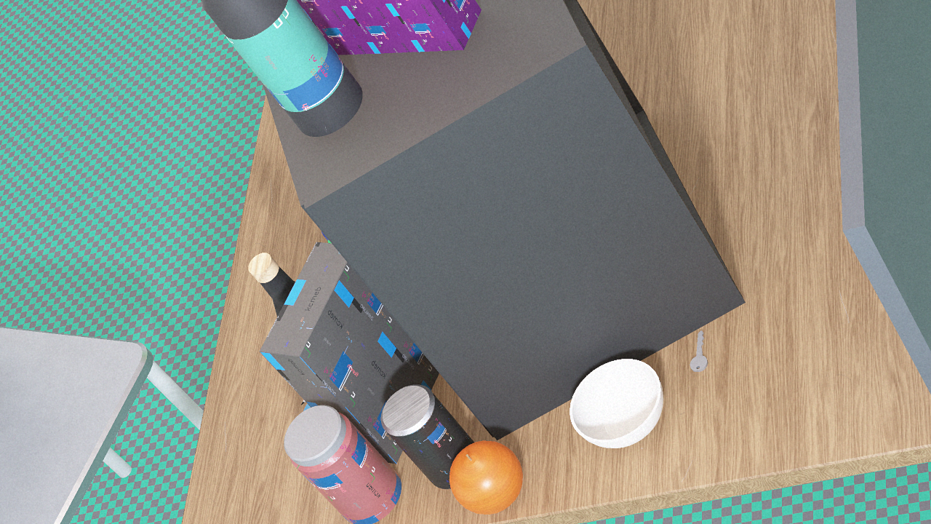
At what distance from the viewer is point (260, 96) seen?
14.645 ft

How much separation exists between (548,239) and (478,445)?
25.4 cm

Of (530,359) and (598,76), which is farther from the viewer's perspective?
(530,359)

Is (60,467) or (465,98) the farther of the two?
(60,467)

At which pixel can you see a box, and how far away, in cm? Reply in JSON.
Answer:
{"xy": [344, 347], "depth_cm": 228.9}

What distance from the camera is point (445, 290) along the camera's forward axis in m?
2.16

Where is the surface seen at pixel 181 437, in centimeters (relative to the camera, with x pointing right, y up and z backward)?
(-53.9, -33.2, -394.4)

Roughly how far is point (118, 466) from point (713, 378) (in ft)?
6.34

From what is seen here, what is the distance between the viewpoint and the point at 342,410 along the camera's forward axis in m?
2.31

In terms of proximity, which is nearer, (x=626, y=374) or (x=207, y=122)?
(x=626, y=374)

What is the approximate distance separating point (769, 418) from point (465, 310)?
33.9cm

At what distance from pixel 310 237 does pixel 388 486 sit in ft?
1.55

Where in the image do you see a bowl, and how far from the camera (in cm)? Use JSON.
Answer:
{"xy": [617, 404], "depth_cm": 228.0}

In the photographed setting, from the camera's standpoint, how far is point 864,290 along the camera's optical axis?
222.6 centimetres

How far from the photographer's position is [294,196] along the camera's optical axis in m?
2.75

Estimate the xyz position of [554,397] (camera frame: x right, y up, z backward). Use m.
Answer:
(0.099, -0.151, -2.312)

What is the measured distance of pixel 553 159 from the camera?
2.08 meters

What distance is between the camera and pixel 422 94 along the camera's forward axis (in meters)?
2.06

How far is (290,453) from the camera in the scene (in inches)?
89.11
